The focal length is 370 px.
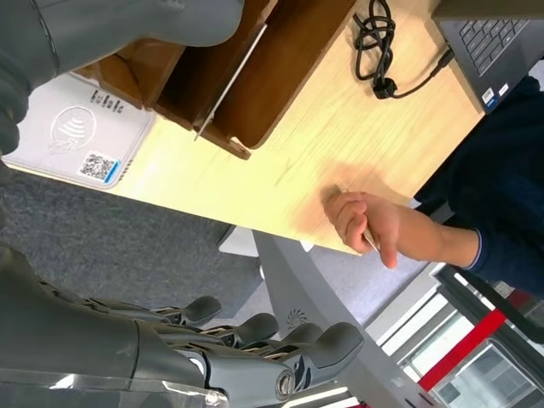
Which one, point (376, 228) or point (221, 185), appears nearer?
point (221, 185)

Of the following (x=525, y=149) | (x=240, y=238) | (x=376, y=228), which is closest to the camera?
(x=376, y=228)

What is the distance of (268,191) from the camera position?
44.5 centimetres

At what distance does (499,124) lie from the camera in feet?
2.417

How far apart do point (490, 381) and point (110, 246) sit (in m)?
3.708

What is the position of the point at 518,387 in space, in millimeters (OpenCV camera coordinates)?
(2208, 1642, 3335)

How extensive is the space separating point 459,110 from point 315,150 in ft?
0.853

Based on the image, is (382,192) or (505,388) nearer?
(382,192)

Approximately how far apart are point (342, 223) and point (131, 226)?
114.3 cm

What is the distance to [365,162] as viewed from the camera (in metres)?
0.512

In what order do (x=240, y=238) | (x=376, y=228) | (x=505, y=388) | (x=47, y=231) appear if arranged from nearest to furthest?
(x=376, y=228), (x=47, y=231), (x=240, y=238), (x=505, y=388)

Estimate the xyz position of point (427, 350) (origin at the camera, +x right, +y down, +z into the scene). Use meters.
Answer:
(1.713, 1.624, 4.089)

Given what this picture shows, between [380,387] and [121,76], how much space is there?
1.220 meters

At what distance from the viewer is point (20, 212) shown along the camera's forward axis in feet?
3.831

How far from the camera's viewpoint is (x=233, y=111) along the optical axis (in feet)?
0.698

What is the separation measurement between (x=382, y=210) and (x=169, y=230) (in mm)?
1214

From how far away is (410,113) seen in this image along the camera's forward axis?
1.625 feet

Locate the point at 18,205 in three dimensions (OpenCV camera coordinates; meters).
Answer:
(-0.827, 0.004, 1.146)

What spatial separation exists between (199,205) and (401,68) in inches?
11.04

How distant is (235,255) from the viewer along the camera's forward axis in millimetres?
1921

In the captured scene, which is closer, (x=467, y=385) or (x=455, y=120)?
(x=455, y=120)

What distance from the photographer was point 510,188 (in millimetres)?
693

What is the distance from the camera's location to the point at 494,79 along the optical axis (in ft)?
1.714
